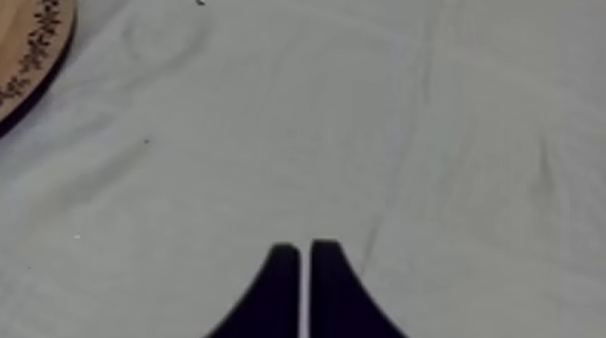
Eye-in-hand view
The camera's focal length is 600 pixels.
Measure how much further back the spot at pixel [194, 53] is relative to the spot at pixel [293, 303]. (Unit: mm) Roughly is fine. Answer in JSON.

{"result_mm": 291}

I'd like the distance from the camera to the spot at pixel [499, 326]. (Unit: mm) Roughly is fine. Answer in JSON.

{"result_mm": 297}

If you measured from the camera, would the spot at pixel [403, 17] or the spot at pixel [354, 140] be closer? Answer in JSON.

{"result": "spot at pixel [354, 140]"}

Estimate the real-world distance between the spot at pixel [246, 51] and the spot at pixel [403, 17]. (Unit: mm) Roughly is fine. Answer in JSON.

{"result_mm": 135}

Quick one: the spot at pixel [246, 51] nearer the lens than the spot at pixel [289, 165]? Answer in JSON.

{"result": false}

